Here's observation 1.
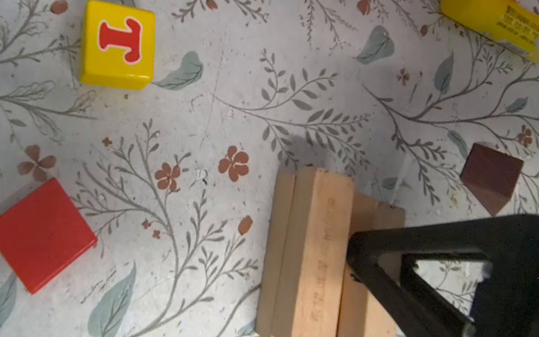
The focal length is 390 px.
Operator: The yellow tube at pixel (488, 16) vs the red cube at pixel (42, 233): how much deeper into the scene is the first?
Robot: 5.9 inches, approximately.
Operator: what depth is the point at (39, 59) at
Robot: Maybe 5.9 inches.
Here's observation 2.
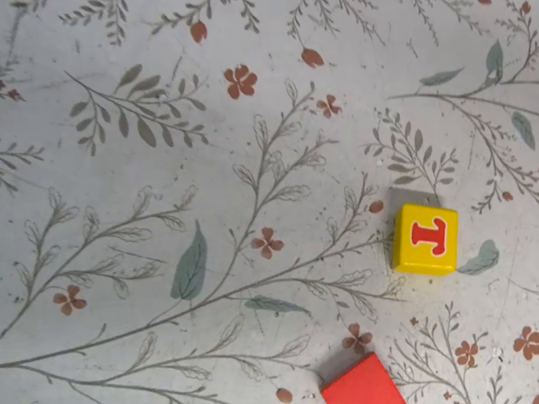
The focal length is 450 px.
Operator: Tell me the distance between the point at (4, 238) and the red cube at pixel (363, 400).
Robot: 6.8 inches
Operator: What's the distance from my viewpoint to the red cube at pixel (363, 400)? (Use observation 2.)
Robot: 7.6 inches.
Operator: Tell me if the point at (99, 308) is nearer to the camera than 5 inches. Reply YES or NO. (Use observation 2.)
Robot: NO
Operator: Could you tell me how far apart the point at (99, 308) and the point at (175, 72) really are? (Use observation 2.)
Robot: They're about 4.4 inches apart.
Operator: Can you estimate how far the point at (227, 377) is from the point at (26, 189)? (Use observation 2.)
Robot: Close to 4.7 inches.
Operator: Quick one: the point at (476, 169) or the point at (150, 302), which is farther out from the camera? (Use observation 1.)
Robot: I'd go with the point at (476, 169).
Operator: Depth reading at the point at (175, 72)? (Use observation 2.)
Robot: Approximately 10.1 inches.
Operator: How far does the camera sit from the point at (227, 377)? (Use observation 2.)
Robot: Somewhere near 8.5 inches.
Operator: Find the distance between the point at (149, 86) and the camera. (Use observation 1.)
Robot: The camera is 7.0 inches from the point at (149, 86).
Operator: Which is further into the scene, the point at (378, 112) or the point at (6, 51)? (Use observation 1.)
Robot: The point at (378, 112) is the farther one.
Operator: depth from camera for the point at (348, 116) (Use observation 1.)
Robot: 9.6 inches.
